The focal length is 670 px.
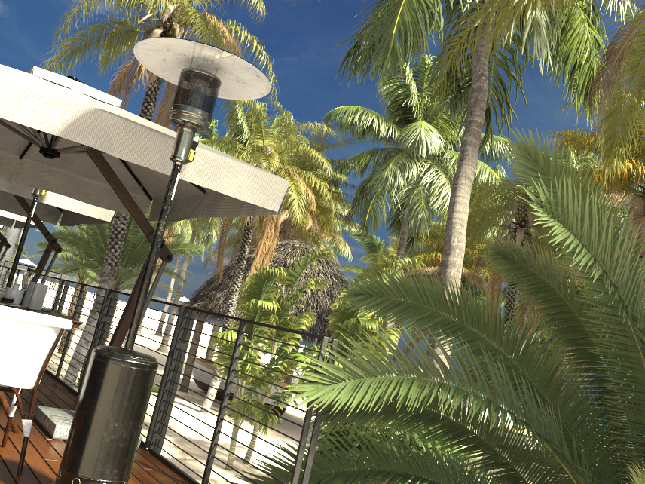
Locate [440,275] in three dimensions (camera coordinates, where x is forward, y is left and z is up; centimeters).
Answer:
(1135, -198, -56)

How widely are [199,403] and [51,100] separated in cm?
2009

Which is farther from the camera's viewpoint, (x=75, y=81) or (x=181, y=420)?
(x=181, y=420)

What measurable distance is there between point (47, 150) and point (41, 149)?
0.04 meters

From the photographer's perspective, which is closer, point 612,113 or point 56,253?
point 56,253

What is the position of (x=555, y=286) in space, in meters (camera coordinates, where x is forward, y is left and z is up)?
(5.17, -1.77, -0.34)

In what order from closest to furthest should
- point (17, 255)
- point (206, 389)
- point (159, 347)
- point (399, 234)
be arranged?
point (17, 255) → point (206, 389) → point (399, 234) → point (159, 347)

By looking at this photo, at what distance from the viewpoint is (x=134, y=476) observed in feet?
12.5

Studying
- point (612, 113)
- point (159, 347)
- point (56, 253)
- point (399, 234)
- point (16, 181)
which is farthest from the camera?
point (159, 347)

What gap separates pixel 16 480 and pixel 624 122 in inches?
341

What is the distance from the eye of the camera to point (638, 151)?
16.8 meters

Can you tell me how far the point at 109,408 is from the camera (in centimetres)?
291

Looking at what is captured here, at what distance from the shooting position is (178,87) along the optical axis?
10.8 feet

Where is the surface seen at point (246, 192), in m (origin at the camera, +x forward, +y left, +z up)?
(3.95, 0.45, 0.29)

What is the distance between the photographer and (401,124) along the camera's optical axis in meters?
29.7

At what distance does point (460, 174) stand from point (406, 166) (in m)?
15.5

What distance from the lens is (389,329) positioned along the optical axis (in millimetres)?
13370

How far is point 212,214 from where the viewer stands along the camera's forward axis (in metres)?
4.94

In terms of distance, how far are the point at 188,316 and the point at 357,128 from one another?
945 inches

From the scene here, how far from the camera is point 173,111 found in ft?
10.4

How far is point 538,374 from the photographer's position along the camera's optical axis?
4386 millimetres

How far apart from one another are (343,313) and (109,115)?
8.05 metres

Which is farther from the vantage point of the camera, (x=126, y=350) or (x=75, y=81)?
(x=75, y=81)
